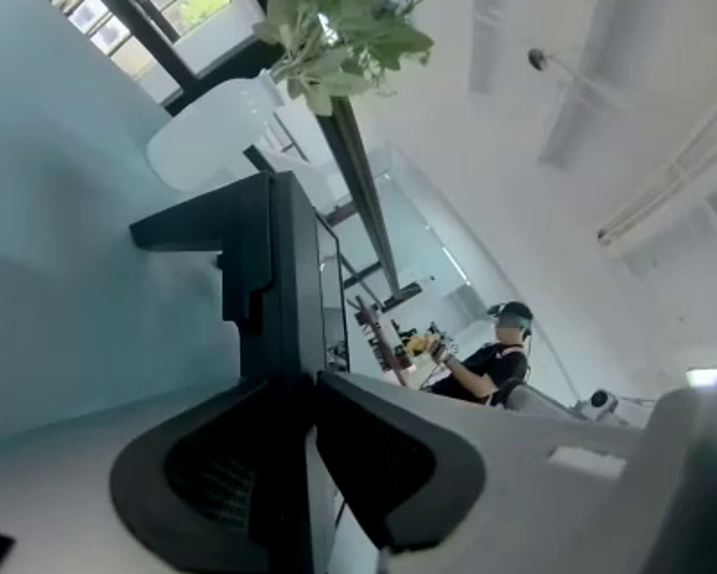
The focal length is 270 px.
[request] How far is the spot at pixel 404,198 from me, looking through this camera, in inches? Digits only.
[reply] 202.3
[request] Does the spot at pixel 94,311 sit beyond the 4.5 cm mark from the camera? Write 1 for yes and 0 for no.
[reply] 1
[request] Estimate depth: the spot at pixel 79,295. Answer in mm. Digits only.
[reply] 77
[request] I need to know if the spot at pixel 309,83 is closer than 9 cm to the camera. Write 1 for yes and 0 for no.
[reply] 0
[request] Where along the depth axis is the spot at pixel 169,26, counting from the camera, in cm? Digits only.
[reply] 323.9
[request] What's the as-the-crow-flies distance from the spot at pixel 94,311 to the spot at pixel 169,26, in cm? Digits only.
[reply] 753.7
